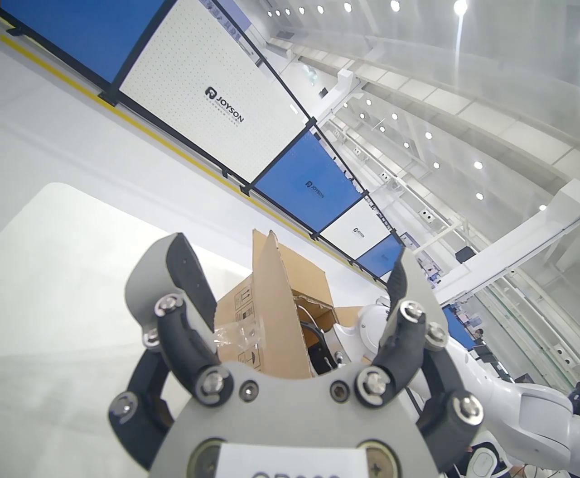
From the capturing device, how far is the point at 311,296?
0.55m

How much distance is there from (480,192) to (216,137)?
9673mm

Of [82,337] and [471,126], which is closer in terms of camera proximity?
[82,337]

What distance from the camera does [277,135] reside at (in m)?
2.33

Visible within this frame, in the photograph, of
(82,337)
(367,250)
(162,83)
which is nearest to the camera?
(82,337)

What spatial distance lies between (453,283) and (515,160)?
4525 millimetres

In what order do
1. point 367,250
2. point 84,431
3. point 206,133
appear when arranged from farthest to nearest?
1. point 367,250
2. point 206,133
3. point 84,431

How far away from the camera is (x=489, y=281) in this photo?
19.558 ft

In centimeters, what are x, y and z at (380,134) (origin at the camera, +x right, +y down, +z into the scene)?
(381.2, -475.7, 967.1)

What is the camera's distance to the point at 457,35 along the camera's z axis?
5825 mm

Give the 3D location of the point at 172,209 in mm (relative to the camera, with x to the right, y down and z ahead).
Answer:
(-876, -210, 1518)

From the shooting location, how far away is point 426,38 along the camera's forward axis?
665.3cm

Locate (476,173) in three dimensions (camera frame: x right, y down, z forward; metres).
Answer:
(6.756, -2.470, 7.820)

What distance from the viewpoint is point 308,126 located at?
2.36 meters

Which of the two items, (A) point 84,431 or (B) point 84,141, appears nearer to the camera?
(A) point 84,431

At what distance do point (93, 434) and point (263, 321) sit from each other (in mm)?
245

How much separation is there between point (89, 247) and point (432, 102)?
10.63 m

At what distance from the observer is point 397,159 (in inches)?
370.71

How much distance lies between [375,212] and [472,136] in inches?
272.79

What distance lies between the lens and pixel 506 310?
7.00m

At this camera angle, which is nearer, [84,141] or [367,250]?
[84,141]

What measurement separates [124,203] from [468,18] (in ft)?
30.38

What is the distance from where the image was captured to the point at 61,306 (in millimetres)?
291
